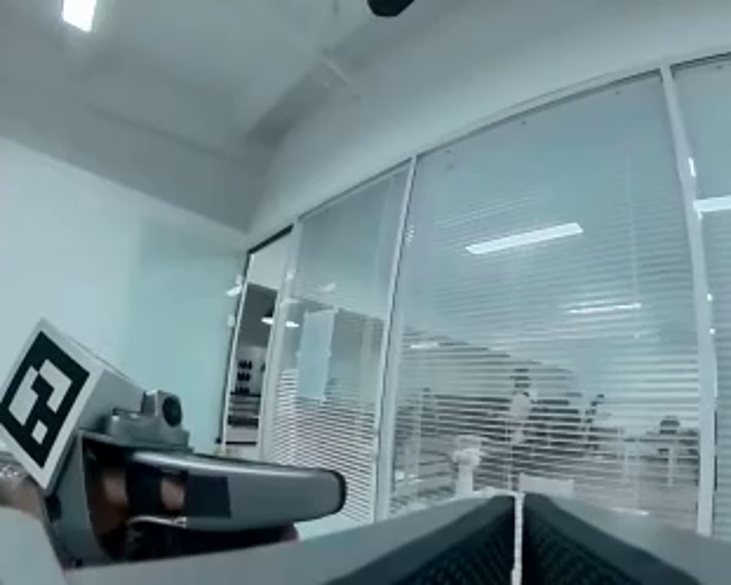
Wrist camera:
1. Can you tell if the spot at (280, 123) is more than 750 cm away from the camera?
nope
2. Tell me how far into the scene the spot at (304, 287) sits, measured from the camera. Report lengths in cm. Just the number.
203
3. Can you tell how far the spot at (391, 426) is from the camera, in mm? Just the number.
1248
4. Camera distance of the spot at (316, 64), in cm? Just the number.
238
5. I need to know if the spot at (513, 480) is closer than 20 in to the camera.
nope
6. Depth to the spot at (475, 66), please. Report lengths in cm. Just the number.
146
